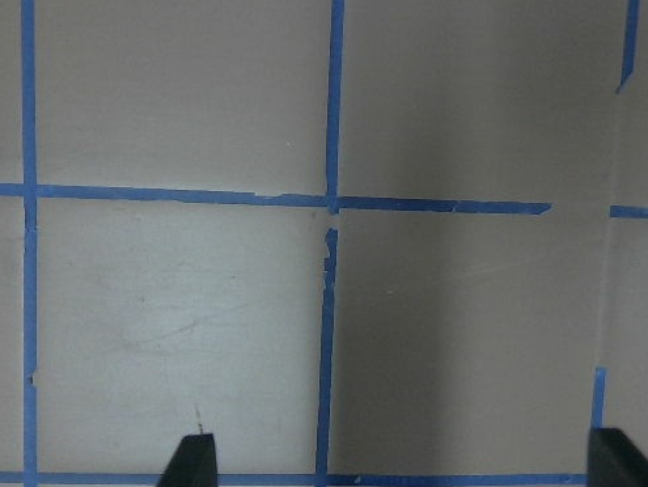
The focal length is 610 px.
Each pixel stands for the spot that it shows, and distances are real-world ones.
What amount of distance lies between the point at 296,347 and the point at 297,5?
27.8cm

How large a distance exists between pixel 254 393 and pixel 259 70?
26.6 cm

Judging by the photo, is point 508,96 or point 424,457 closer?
point 508,96

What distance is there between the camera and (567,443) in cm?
53.0

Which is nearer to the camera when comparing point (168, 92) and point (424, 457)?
point (168, 92)

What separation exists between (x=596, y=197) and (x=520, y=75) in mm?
122

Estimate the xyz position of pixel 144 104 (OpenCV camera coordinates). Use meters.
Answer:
(-0.142, -0.111, 0.485)

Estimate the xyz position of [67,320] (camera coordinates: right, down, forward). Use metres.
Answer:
(-0.208, 0.062, 0.505)

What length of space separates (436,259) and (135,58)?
29.1 centimetres

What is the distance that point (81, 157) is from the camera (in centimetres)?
48.9

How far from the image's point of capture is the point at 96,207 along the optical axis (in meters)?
0.494

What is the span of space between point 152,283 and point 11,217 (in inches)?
4.77

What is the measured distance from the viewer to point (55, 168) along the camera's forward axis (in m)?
0.489

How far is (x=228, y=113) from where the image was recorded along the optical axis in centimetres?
48.8

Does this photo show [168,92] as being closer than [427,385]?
Yes

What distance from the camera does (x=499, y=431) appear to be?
52.6cm

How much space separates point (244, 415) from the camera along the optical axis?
0.518 m

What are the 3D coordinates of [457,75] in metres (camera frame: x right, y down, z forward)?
(0.109, -0.138, 0.489)

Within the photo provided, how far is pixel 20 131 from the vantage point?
0.485 meters

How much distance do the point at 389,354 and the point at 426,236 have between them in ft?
0.344

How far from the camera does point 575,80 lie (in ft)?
1.615
